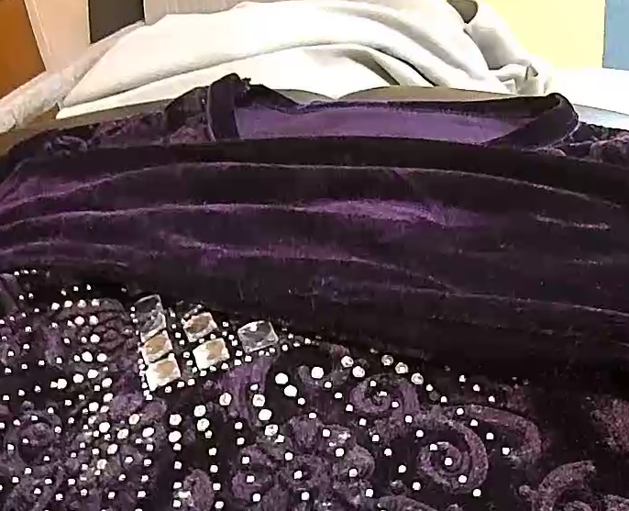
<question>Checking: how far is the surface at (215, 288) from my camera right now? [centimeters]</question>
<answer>18.5</answer>
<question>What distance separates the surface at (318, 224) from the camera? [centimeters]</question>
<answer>20.7</answer>
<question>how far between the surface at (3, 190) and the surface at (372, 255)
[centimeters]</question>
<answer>21.2</answer>
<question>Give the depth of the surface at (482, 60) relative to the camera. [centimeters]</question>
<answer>71.1</answer>
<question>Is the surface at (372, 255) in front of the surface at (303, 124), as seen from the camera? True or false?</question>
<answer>True.</answer>
